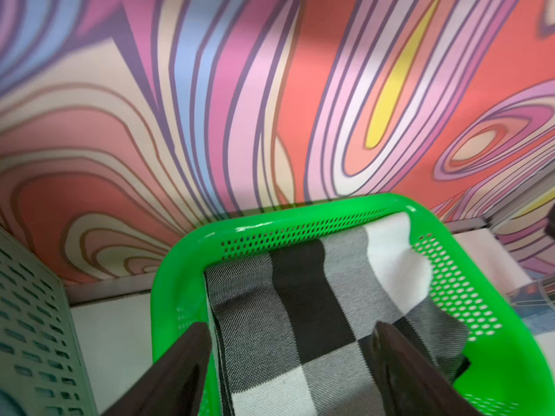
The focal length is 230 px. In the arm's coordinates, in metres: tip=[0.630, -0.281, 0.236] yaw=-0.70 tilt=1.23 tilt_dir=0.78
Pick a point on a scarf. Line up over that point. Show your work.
Scarf: at (302, 295)
Where the gripper would land: (244, 396)
Error right in the image ≈ 0.061 m
Error up in the image ≈ 0.098 m
Image right, in the arm's axes = (cos(yaw), sin(yaw)) = (cos(-0.70), sin(-0.70)) = (0.765, -0.644)
Image up, in the arm's axes = (-sin(yaw), cos(yaw)) = (0.644, 0.765)
Move = error right × image right + error up × image up = 0.061 × (0.765, -0.644) + 0.098 × (0.644, 0.765) = (0.110, 0.036) m
Goal = tip + move = (0.630, -0.281) + (0.110, 0.036) = (0.740, -0.245) m
Distance to move = √(0.110² + 0.036²) = 0.116 m
Lined up before moving (within 0.02 m)? 0.116 ≥ 0.02, so no
